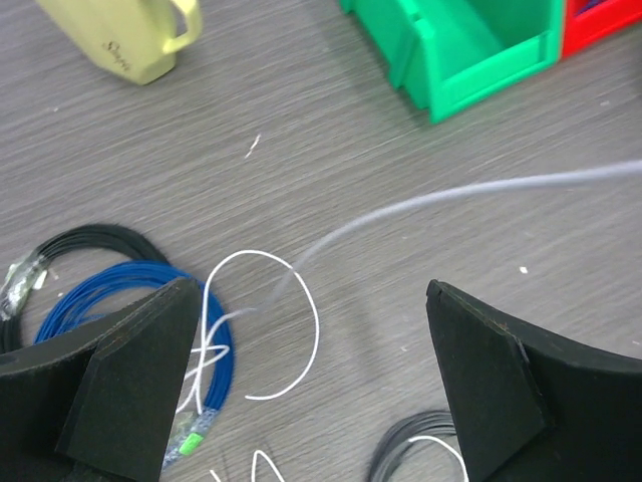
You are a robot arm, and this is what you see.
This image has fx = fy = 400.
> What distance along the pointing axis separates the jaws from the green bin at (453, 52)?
27.3 cm along the approach axis.
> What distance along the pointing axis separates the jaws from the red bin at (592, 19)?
25.1 cm along the approach axis.
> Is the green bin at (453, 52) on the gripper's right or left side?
The green bin at (453, 52)? right.
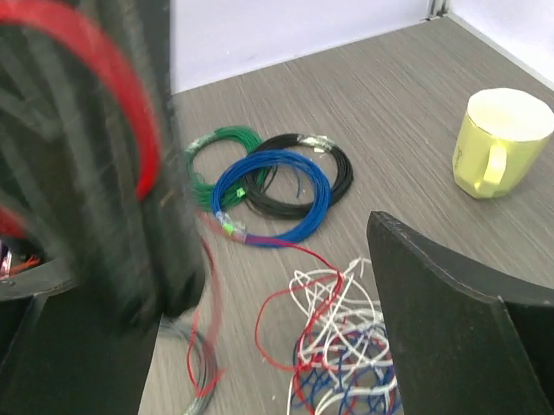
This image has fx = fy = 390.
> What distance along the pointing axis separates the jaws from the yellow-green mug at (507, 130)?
19.9 cm along the approach axis.
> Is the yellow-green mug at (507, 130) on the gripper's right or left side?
The yellow-green mug at (507, 130)? right.
